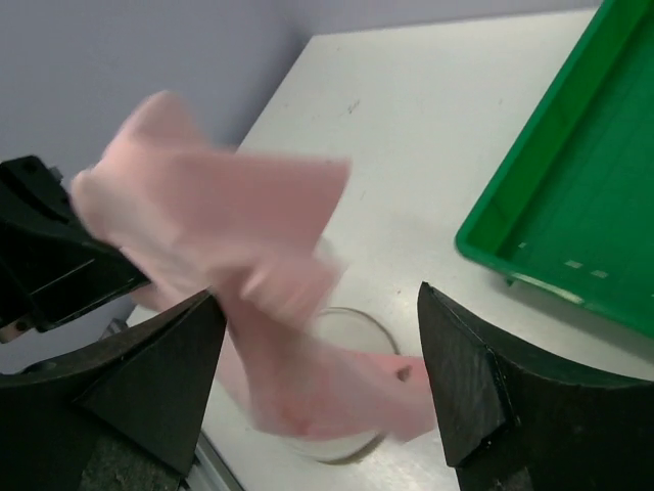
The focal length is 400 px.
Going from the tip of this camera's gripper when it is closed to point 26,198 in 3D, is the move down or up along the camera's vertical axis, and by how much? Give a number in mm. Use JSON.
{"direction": "up", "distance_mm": 45}

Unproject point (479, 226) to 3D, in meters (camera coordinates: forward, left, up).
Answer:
(0.380, -0.137, 0.016)

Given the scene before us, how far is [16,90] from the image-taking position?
1.960 feet

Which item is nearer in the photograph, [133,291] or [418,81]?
[133,291]

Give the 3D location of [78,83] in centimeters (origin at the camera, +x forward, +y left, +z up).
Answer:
(64.4, 41.7, 25.9)

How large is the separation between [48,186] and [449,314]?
25.7cm

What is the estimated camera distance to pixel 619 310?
282 mm

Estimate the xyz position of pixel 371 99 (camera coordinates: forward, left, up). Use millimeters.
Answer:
(644, -58, 231)

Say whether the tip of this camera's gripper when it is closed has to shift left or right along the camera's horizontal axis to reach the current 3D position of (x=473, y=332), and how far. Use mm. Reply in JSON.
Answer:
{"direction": "right", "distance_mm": 38}

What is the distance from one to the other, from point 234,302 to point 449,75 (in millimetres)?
537

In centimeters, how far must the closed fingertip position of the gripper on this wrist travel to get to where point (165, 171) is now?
7.7

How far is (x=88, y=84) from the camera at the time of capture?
0.653m

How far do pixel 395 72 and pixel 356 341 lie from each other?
1.413 ft

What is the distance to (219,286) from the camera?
14.5cm

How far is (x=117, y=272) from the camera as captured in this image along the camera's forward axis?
22.5cm

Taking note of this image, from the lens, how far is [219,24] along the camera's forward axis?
0.766 metres

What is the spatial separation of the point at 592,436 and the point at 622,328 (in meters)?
0.343

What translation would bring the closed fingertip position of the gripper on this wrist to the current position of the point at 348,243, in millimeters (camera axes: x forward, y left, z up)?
(385, -24, 18)

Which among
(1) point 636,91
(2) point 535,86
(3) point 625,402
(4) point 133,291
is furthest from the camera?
(2) point 535,86

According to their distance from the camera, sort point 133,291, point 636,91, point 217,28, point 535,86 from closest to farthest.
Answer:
point 133,291
point 636,91
point 535,86
point 217,28

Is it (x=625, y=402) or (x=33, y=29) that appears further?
(x=33, y=29)

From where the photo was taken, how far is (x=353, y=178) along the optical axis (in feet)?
1.922

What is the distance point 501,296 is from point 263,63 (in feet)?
2.305

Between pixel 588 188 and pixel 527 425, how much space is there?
40.2 cm

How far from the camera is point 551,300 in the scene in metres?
0.366

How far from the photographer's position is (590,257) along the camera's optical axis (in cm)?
36.2

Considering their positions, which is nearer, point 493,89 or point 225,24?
point 493,89
